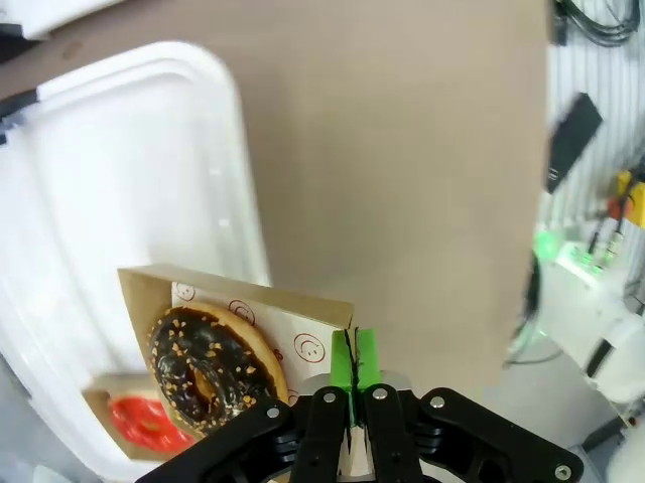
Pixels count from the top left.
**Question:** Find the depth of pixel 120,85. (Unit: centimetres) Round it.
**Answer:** 18 centimetres

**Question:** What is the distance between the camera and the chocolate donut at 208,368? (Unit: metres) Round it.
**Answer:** 0.16 metres

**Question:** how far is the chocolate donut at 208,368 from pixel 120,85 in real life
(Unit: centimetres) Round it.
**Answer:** 17 centimetres

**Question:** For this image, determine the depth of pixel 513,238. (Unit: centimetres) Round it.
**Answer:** 30 centimetres

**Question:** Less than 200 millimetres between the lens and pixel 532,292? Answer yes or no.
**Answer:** no

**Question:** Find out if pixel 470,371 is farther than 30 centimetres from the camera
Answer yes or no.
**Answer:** yes

